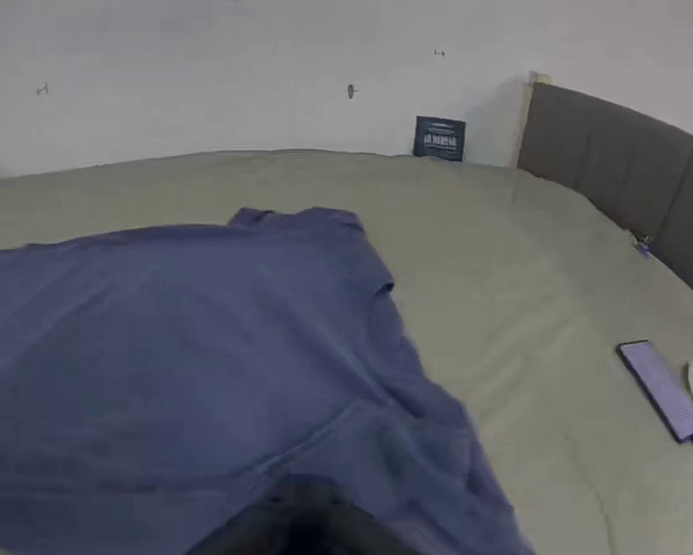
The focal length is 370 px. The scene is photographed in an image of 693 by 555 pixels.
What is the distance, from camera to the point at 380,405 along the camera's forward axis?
30.6 centimetres

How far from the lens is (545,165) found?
3.352ft

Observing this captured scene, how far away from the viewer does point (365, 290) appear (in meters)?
0.448

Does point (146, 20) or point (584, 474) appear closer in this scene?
point (584, 474)

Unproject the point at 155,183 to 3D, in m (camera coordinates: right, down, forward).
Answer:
(-0.429, -0.224, 0.770)

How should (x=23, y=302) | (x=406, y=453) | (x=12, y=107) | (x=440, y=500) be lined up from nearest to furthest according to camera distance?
(x=440, y=500) → (x=406, y=453) → (x=23, y=302) → (x=12, y=107)

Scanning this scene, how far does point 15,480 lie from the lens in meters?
0.191

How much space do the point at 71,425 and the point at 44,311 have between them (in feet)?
0.659

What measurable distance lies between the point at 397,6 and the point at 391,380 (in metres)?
1.100

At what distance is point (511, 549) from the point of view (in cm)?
19.7

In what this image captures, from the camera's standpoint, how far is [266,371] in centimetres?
32.9

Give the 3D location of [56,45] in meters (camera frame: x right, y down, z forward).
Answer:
(-0.848, -0.743, 0.771)

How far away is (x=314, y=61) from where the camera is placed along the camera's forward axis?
0.997m

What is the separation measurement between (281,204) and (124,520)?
0.574m

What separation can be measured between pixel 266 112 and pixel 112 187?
509 mm

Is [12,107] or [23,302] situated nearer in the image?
[23,302]

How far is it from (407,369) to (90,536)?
12.21 inches

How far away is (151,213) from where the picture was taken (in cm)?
61.9

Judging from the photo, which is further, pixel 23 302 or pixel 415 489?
pixel 23 302

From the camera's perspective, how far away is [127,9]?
785mm

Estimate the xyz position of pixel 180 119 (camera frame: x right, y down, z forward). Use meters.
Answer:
(-0.484, -0.489, 0.999)

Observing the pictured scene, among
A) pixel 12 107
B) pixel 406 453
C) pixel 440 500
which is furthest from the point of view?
pixel 12 107

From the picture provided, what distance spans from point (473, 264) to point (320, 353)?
0.306m
